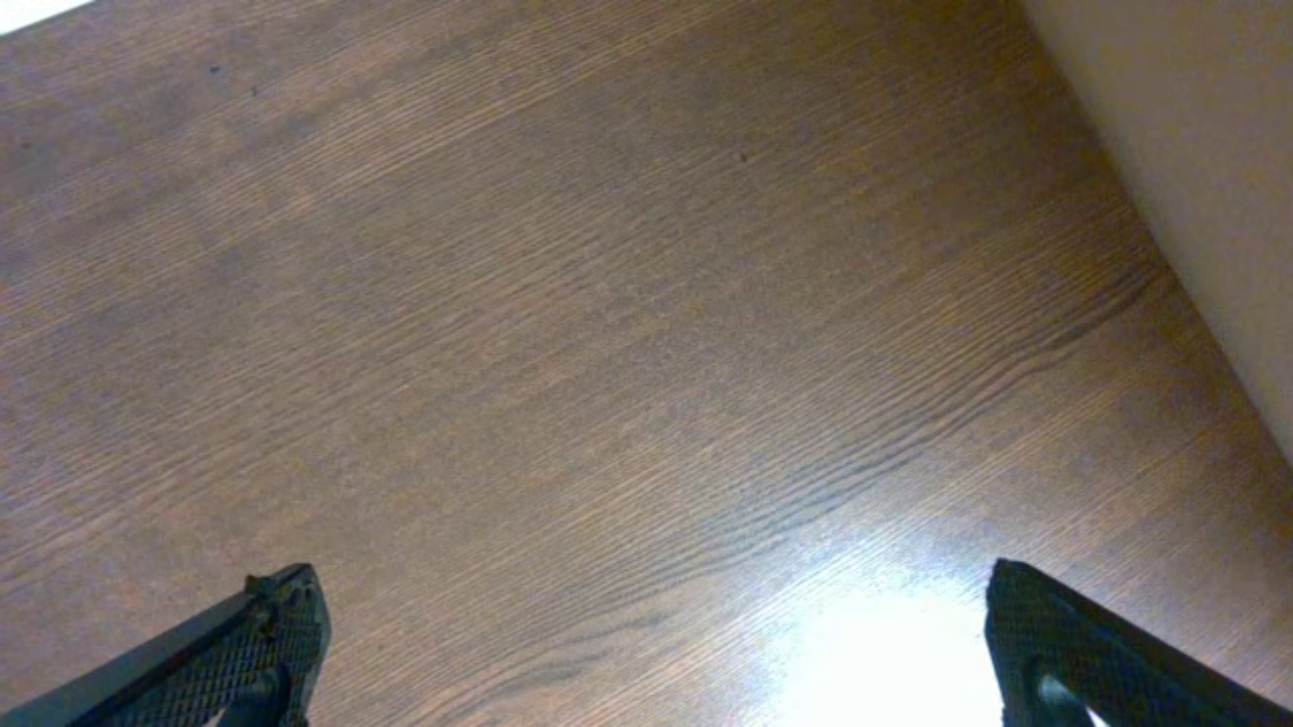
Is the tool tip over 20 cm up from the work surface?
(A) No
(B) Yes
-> (B) Yes
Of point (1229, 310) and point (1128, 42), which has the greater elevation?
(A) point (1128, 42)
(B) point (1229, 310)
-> (A) point (1128, 42)
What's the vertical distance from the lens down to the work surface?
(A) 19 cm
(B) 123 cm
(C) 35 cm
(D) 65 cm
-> (C) 35 cm
